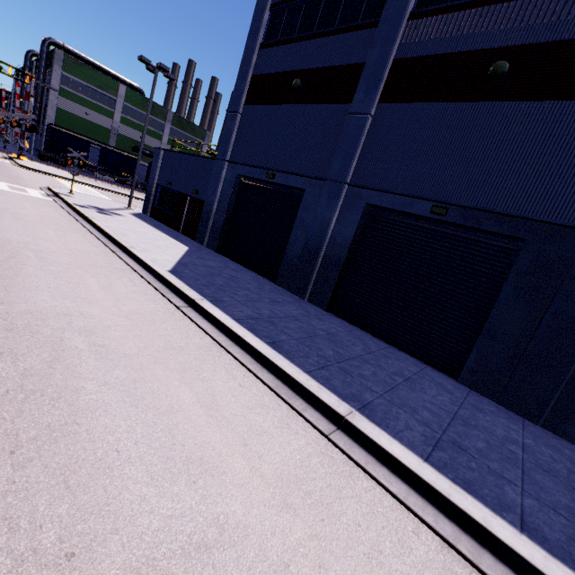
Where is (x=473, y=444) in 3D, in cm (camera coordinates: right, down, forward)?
(349, 295, 540)

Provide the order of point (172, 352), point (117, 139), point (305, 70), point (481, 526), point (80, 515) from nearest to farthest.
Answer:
point (80, 515) < point (481, 526) < point (172, 352) < point (305, 70) < point (117, 139)

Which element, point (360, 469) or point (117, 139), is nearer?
point (360, 469)

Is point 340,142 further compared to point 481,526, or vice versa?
point 340,142

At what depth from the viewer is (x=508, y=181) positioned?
804 centimetres

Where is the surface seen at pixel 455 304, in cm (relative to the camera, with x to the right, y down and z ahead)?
(526, 52, 902)

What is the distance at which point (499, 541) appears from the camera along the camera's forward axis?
11.5 feet

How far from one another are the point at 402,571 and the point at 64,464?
3702 millimetres

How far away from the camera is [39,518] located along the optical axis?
246cm

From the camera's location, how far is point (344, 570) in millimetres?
2857

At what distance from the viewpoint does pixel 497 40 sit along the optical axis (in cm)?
834

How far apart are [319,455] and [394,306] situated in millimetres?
7065

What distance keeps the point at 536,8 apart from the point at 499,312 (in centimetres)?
831

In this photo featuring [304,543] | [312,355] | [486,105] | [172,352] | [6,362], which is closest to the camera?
[304,543]

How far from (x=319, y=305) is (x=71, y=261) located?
8.48m

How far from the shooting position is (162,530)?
268 centimetres

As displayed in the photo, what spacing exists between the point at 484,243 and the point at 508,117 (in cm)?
352

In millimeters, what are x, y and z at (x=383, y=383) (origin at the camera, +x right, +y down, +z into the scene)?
(2232, 2232, 6707)

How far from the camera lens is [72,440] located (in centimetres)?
322

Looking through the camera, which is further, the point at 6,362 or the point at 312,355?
the point at 312,355

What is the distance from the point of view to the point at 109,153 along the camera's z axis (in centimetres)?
4331

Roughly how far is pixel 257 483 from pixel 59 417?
2.50 meters

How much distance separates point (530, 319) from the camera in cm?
761
